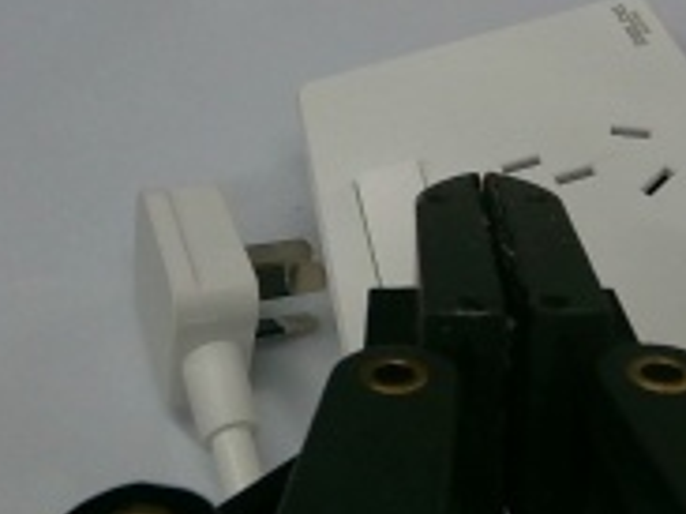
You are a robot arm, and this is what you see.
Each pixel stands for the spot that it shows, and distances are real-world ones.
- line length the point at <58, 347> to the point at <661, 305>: 132 mm
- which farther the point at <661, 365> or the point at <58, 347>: the point at <58, 347>
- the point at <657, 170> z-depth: 153 mm
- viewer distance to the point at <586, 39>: 177 mm
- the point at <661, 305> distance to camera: 137 mm
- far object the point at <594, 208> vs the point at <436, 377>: the point at <594, 208>
